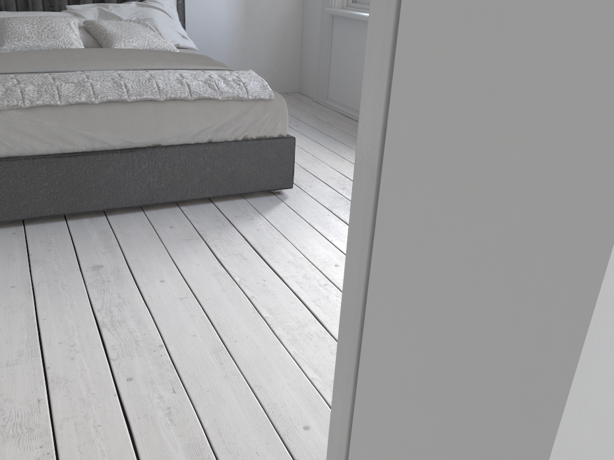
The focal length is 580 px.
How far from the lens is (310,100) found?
540 cm

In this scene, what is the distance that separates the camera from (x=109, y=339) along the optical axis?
186cm

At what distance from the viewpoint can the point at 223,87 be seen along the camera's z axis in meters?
2.79

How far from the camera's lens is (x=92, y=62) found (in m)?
3.15

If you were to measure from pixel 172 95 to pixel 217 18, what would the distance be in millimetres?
2733

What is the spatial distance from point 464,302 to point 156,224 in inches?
94.2

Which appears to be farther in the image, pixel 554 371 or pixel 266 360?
pixel 266 360

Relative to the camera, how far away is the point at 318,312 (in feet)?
6.80

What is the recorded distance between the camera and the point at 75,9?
410cm

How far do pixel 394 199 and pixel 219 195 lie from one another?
2.50 metres

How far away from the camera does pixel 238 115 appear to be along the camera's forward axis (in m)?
2.82

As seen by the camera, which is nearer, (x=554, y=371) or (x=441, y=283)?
(x=554, y=371)

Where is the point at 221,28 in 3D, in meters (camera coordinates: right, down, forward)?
(-0.76, -1.78, 5.14)

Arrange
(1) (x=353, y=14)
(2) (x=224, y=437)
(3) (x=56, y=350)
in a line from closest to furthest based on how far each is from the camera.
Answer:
(2) (x=224, y=437) → (3) (x=56, y=350) → (1) (x=353, y=14)

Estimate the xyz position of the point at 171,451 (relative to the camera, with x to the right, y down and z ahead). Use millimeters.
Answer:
(-338, 550, 1456)

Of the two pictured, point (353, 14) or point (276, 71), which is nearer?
point (353, 14)

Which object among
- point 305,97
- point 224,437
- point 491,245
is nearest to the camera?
point 491,245

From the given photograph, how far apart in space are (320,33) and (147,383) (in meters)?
4.13

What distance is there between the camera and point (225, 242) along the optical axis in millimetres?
2557

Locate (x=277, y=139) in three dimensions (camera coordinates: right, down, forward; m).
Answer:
(-0.15, -0.46, 2.97)

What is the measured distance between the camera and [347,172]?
3535mm

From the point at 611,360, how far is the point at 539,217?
0.33 ft

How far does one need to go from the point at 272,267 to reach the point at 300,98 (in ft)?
11.1
